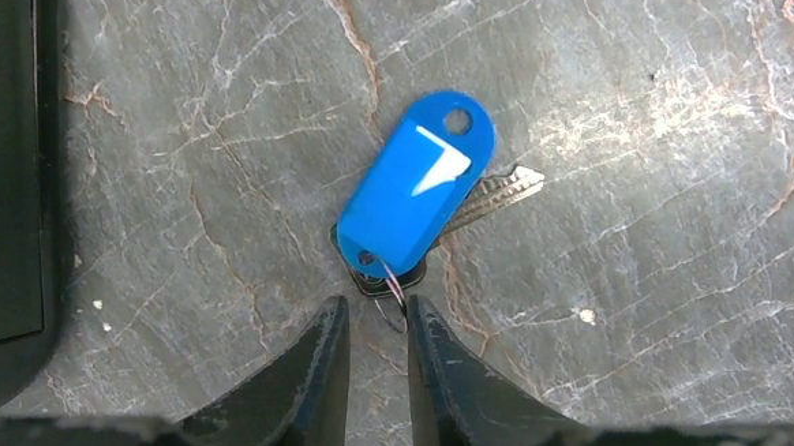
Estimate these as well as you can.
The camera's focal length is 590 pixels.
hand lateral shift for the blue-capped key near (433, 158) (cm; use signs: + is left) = -1.3
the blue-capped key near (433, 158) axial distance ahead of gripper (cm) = 1.6
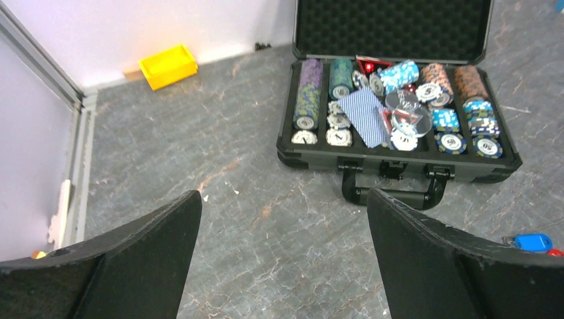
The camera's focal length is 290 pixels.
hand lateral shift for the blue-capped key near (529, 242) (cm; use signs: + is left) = -32.0
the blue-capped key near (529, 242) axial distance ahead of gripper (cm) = 7.1
